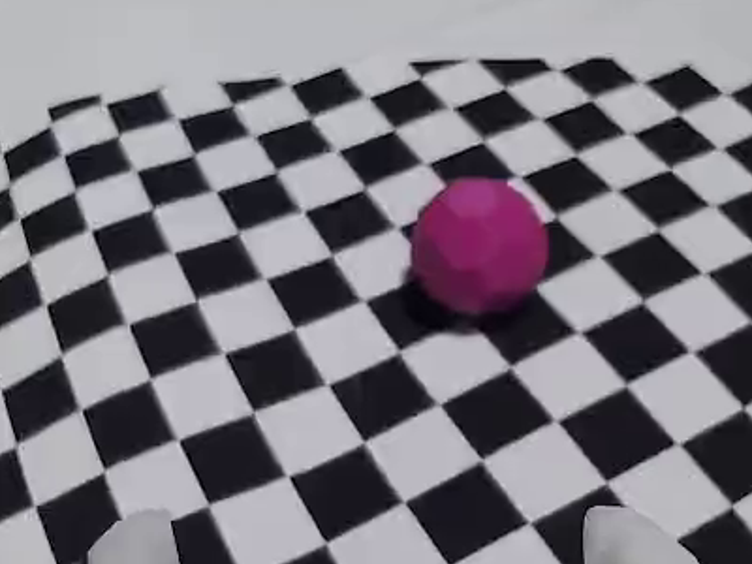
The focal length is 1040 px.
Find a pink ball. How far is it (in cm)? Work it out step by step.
Location: (480, 247)
Edge pixels: (428, 298), (527, 200)
Size in pixels = √((527 − 428)² + (298 − 200)²) = 139 px
Physical size ≈ 3.4 cm
Depth = focal length × physical size / size in pixels = 1040 × 3.4 / 139 = 25.4 cm
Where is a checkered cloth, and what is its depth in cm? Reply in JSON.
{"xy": [294, 429], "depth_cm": 24.0}
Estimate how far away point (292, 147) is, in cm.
30.7
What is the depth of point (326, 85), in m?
0.33
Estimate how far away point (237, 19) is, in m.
0.35
